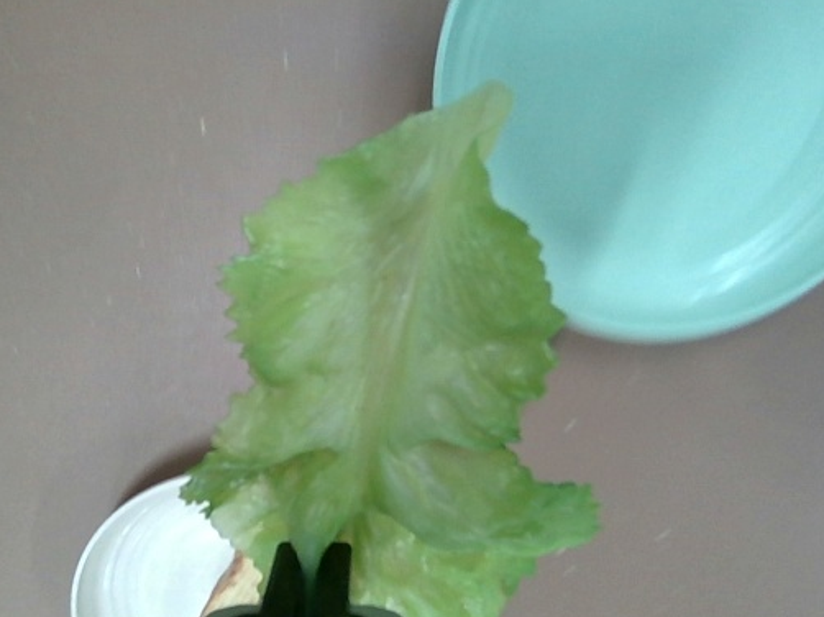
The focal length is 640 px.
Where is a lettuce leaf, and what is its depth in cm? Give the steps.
Position in the image: (393, 310)
Edges: (232, 404), (549, 346)
Span in pixels = sqrt((549 - 232)**2 + (404 - 346)**2) = 322 px
True span ~ 7.6 cm
Depth = focal length * true span / span in pixels = 640 * 7.6 / 322 = 15.1 cm
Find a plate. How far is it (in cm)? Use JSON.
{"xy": [685, 158], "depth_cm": 27.1}
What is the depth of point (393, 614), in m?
0.130
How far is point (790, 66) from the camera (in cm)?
25.8
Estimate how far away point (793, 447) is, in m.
0.316
